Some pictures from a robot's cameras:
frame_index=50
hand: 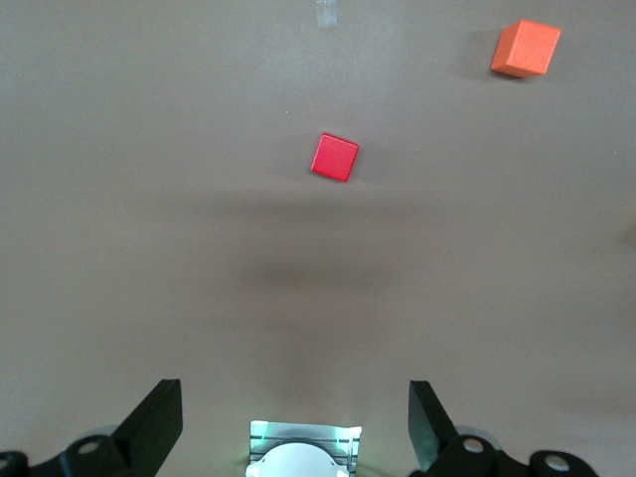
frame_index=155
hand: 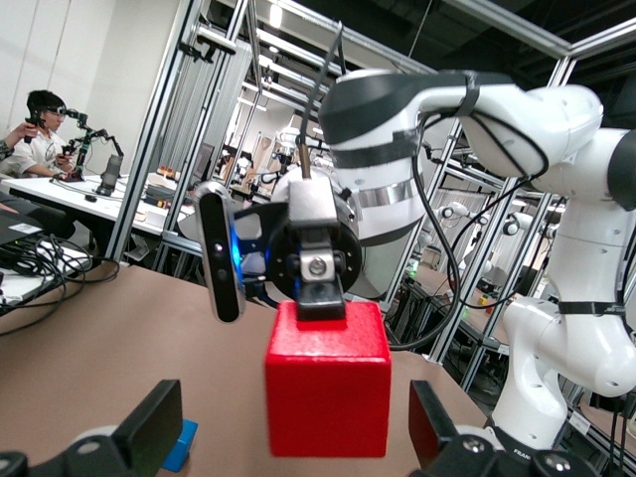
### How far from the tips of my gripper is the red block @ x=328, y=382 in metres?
0.049

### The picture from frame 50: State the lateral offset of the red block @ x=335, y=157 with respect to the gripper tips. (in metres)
right by 0.029

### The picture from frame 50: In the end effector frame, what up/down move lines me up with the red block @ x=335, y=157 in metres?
up by 0.144

